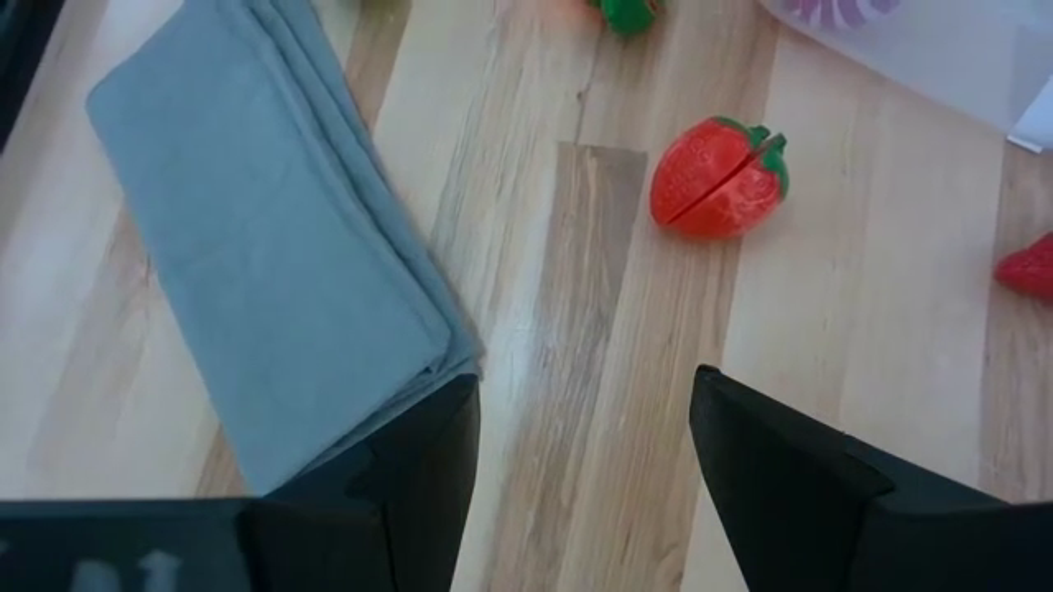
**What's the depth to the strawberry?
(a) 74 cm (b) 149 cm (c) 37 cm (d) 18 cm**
(d)

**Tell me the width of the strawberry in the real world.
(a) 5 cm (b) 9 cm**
(a)

